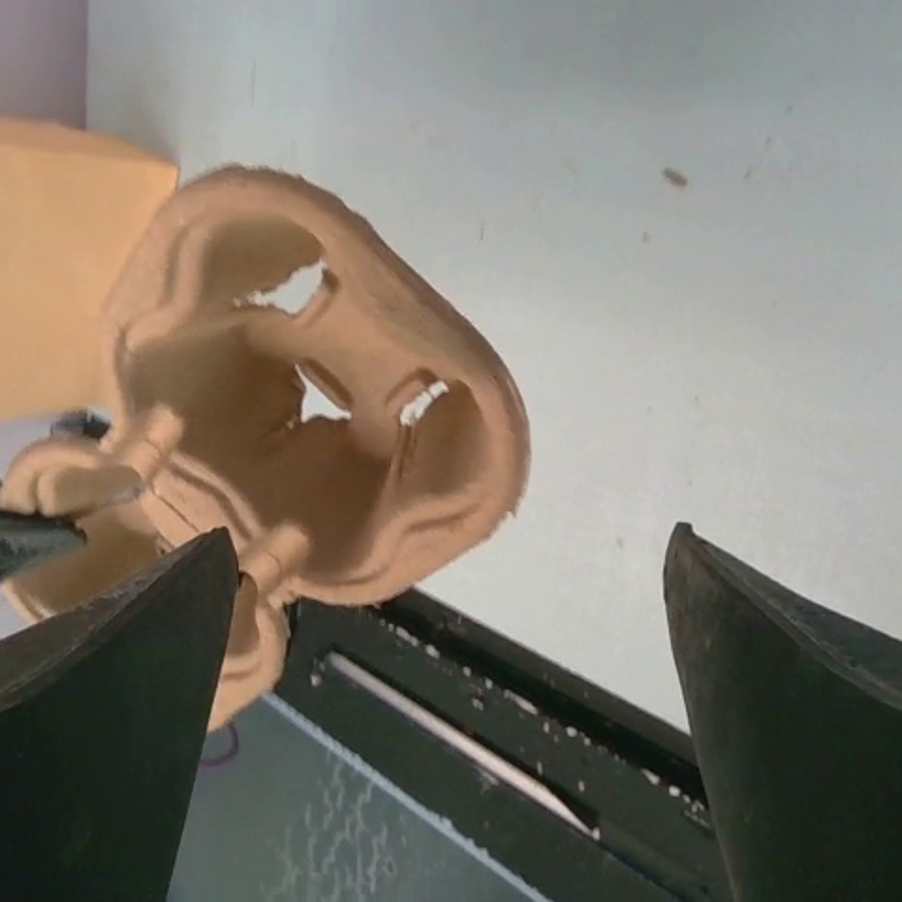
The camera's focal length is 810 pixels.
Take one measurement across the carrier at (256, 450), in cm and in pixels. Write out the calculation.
True size ~ 10.0 cm
Edge pixels: (111, 358), (441, 568)
Apparent size = sqrt((441 - 111)**2 + (568 - 358)**2) = 391 px
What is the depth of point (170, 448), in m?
0.222
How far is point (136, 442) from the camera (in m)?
0.225
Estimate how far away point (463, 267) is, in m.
0.487
